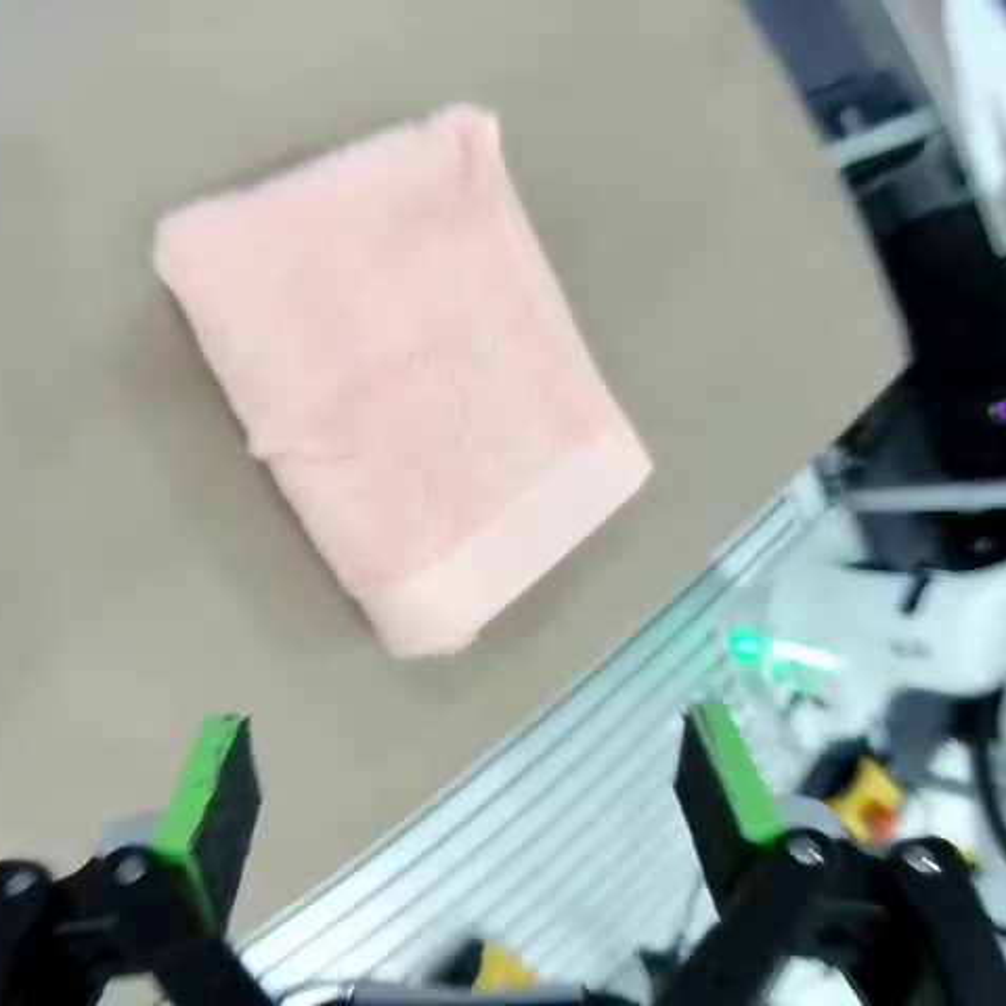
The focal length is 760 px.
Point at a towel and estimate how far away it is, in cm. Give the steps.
Pixel: (372, 298)
Endpoints: (312, 165), (510, 602)
Apparent span = sqrt((510 - 312)^2 + (602 - 165)^2) = 480 px
Physical span ≈ 24.1 cm
Distance = focal length * physical span / apparent span = 760 * 24.1 / 480 = 38.2 cm
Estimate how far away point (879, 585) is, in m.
0.69
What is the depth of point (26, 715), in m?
0.33
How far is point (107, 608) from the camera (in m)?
0.35
